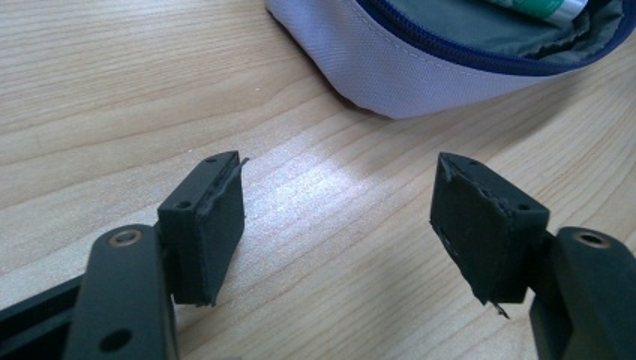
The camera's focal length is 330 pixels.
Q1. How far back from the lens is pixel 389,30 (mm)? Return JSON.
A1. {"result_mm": 107}

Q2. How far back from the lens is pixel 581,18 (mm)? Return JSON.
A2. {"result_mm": 215}

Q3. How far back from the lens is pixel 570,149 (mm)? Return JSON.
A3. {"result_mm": 175}

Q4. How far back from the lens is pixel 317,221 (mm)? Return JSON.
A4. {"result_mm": 116}

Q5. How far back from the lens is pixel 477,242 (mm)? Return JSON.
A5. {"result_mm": 79}

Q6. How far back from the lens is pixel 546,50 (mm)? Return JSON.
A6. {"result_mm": 189}

